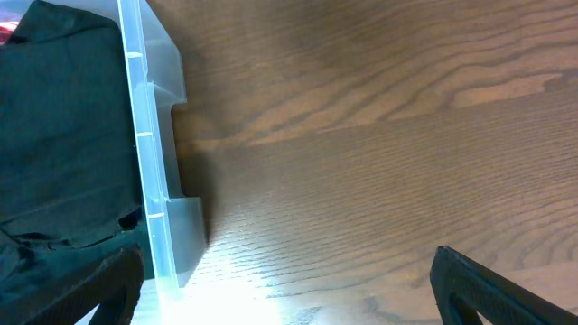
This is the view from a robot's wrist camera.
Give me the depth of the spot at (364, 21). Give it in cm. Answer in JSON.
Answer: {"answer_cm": 31.4}
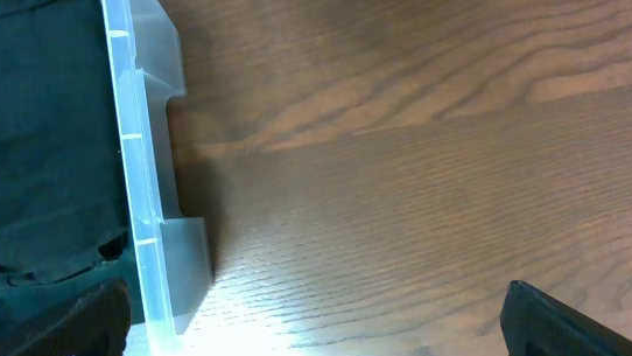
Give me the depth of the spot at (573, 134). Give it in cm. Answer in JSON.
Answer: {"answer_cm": 30.9}
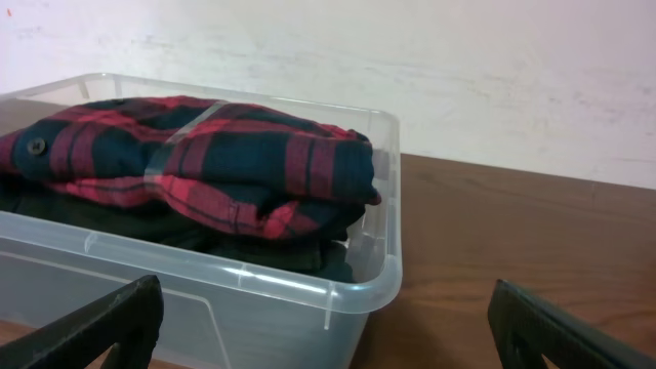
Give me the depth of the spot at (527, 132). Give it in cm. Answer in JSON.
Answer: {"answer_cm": 56.4}
